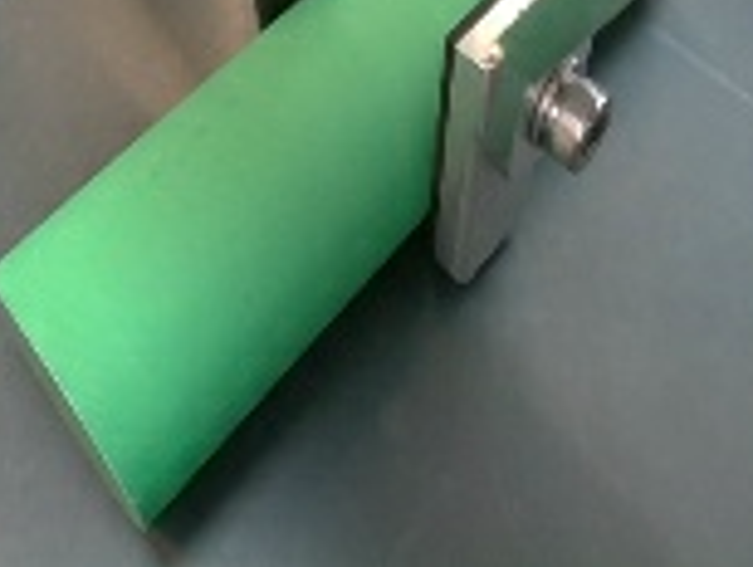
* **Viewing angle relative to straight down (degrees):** 32
